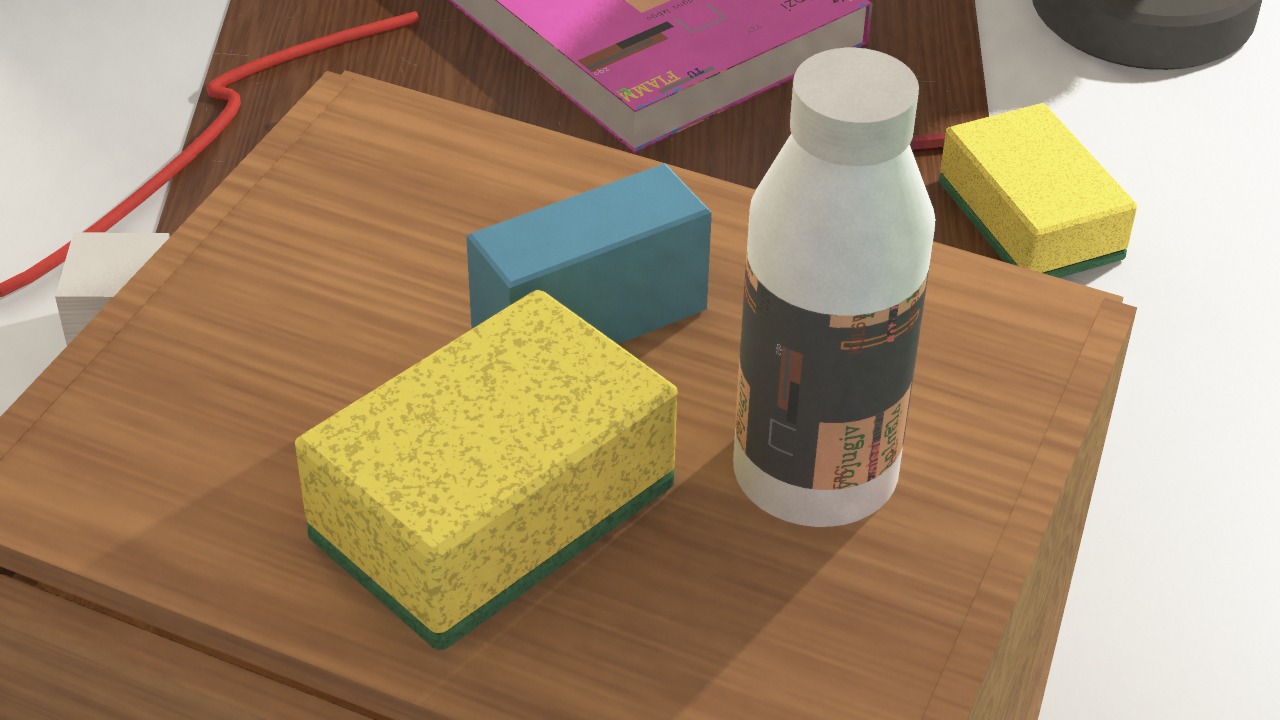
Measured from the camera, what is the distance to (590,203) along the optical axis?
24.20 inches

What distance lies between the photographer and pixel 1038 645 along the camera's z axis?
68.2 cm

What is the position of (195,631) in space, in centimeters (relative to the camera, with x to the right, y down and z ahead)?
(-11.7, 7.2, 55.7)

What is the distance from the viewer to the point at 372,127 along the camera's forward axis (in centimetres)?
70.5

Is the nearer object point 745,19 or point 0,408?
point 0,408

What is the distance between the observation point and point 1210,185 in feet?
3.53

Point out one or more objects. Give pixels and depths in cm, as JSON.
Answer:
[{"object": "sponge", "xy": [487, 466], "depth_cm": 54.0}]

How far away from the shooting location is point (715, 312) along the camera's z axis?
2.105 ft

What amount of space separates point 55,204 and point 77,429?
0.48 meters

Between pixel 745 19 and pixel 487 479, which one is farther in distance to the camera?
pixel 745 19

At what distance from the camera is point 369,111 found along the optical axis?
28.00 inches

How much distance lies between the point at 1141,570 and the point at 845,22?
38.2cm

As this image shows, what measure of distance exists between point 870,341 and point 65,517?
225 mm

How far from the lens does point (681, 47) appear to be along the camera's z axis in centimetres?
110.8

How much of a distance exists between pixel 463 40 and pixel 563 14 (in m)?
0.06

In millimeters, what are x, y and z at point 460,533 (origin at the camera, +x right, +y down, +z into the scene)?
(-45, 43, 525)

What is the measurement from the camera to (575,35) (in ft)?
3.66
